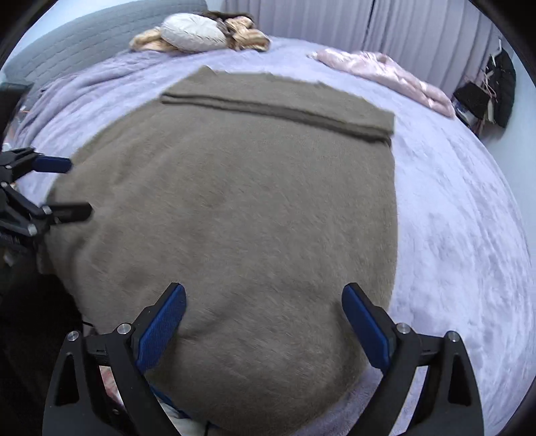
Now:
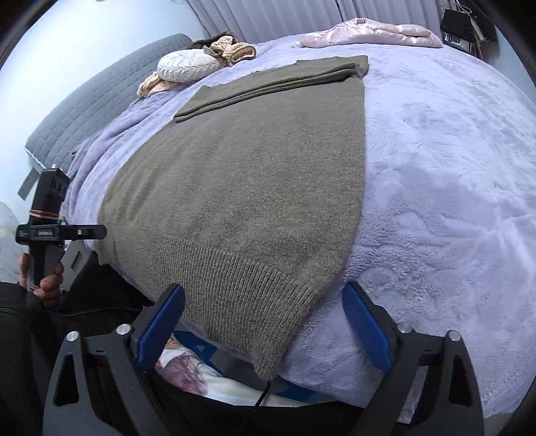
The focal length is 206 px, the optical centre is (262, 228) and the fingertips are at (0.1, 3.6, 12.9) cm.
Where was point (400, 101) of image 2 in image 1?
[426, 207]
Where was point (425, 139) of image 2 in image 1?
[439, 275]
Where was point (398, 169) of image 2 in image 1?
[414, 312]
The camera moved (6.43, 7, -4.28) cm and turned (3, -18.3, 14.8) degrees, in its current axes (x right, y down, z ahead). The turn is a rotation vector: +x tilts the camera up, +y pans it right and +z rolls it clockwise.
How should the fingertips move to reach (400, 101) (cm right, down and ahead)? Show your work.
Same point in image 1: (426, 207)
Lens distortion: noticeable, but triangulation still works here
Corrected for the turn = (426, 207) rotated by (-3, 18.3, -14.8) degrees = (556, 143)
Shift in x = 556 − 400 = 156 px
Pixels from centre = 556 − 262 = 294 px
Depth = (focal length × move right − pixels from centre × move ahead) ÷ shift = (206 × 6.43 − 294 × (-4.28)) ÷ 156 = (1324.58 − (-1258.32)) ÷ 156 = 2582.9 ÷ 156 = 16.6 cm
Right of the camera ≈ 16.1 cm
Down from the camera ≈ -14.8 cm
From the fingertips = (right, down, depth) − fingertips = (16.1, -14.8, 16.6) − (0.1, 3.6, 12.9) = (16.0, -18.4, 3.7) cm
Between the fingers? no
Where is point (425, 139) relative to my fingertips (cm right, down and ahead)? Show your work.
Same point in image 1: (439, 275)
Lens distortion: too large to triangulate
Estimated depth ≈ 11.2 cm
Right of the camera ≈ 12.8 cm
Down from the camera ≈ -7.0 cm
From the fingertips = (right, down, depth) − fingertips = (12.8, -7.0, 11.2) − (0.1, 3.6, 12.9) = (12.7, -10.6, -1.7) cm
Between the fingers? no
